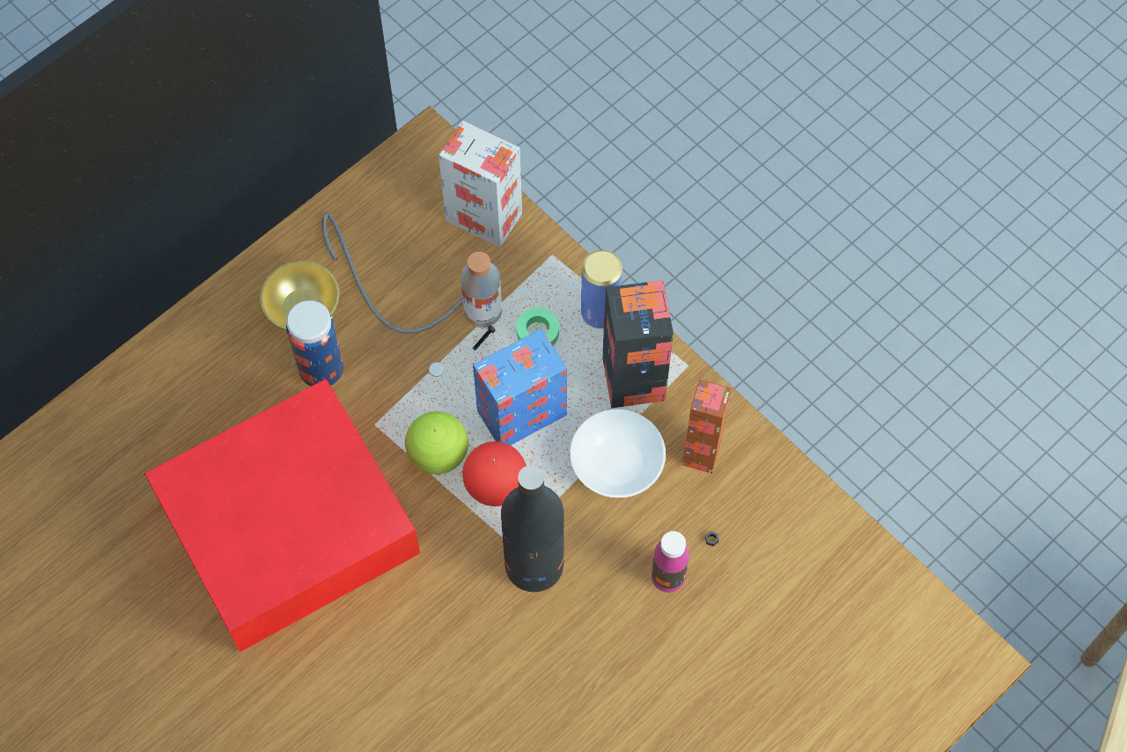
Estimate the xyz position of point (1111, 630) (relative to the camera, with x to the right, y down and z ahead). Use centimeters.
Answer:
(85.6, 39.7, 299.5)

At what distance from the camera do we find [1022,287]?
11.330 feet

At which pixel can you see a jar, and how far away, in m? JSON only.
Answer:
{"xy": [314, 342], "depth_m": 2.453}

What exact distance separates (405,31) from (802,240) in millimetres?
869

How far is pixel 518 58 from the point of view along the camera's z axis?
3.658 m

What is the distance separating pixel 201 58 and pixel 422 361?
0.492m

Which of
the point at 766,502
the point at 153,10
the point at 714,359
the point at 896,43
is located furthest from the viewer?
the point at 896,43

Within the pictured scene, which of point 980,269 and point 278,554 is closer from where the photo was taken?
point 278,554

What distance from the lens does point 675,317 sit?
134.93 inches

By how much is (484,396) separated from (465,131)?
1.181 feet

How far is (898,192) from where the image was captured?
3536mm

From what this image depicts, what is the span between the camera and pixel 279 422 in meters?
2.457

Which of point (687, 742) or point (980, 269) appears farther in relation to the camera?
point (980, 269)

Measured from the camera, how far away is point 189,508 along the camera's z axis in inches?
94.77

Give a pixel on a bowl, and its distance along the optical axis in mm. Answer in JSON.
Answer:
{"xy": [617, 453], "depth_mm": 2530}

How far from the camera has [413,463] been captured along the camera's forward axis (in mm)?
2490

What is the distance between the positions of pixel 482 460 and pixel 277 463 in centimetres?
26.0

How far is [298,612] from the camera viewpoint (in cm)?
241.6

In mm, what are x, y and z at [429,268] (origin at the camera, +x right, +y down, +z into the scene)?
(-186, -149, 2652)
